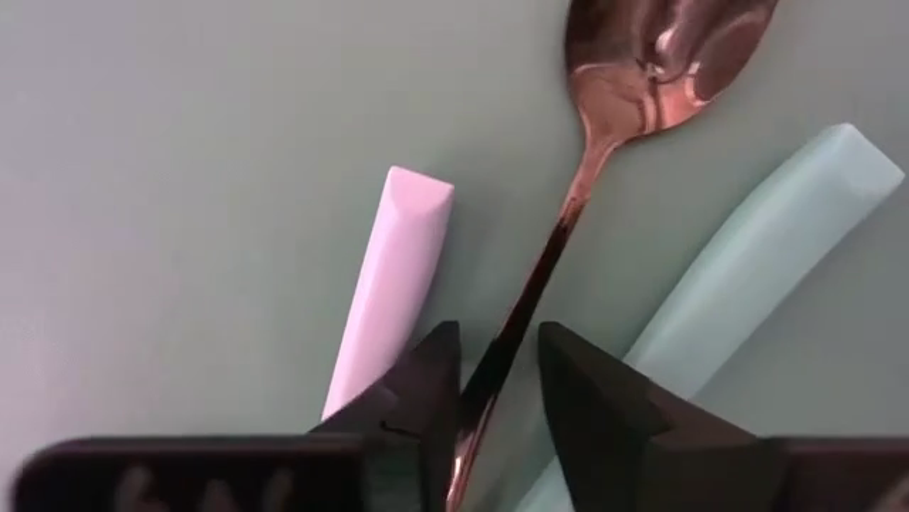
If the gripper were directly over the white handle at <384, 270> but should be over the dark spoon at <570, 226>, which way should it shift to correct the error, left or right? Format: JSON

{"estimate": "right"}

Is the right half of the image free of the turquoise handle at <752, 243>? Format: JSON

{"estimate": "no"}

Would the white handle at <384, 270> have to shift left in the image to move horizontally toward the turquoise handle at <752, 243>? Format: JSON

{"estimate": "no"}

